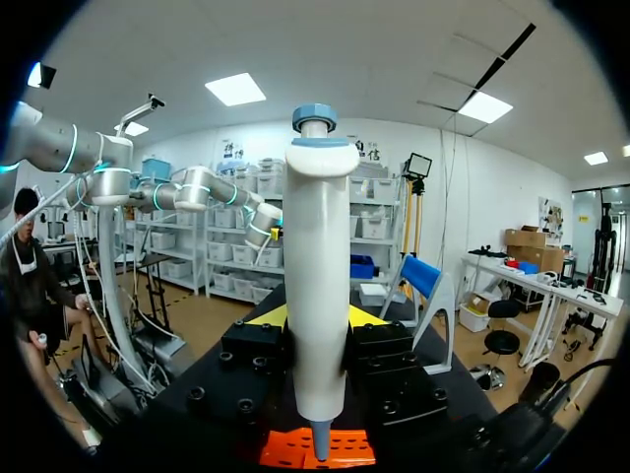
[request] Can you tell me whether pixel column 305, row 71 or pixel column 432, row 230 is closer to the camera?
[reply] Pixel column 305, row 71
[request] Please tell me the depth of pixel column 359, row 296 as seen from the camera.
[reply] ~98 centimeters
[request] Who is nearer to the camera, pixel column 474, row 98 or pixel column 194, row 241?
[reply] Pixel column 474, row 98
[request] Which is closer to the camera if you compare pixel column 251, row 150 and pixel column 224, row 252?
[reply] Pixel column 224, row 252
